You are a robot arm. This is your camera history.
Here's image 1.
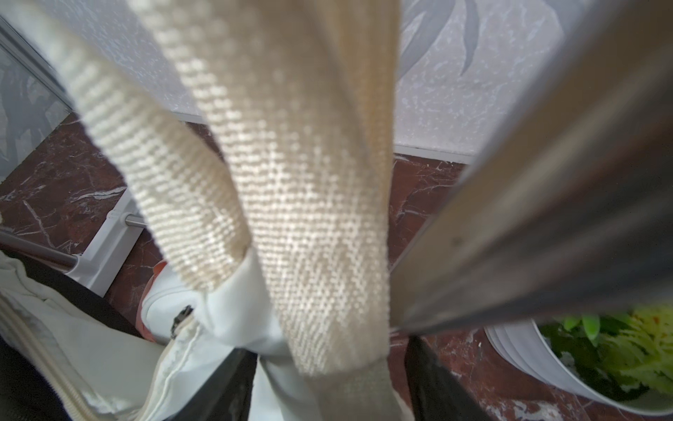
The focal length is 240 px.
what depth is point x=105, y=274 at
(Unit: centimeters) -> approximately 33.7 cm
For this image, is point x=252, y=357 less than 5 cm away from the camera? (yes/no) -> no
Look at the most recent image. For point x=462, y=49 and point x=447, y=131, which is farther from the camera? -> point x=447, y=131
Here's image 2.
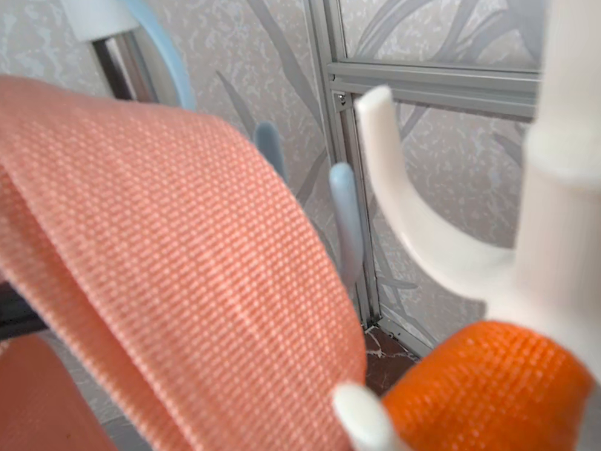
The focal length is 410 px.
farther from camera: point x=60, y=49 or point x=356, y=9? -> point x=356, y=9
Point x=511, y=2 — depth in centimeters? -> approximately 34.1 cm
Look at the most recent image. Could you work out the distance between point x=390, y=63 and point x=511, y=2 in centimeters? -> approximately 14.3 cm
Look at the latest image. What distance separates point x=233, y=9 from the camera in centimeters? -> approximately 46.9 cm
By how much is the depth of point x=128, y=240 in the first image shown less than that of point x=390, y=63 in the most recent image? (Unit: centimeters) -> 9.4 cm
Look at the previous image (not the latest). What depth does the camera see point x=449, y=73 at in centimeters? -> approximately 35.5 cm
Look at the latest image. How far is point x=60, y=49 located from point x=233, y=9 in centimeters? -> approximately 18.5 cm
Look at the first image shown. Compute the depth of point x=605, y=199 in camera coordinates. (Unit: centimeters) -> approximately 5.4 cm
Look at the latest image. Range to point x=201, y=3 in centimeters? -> approximately 45.0 cm
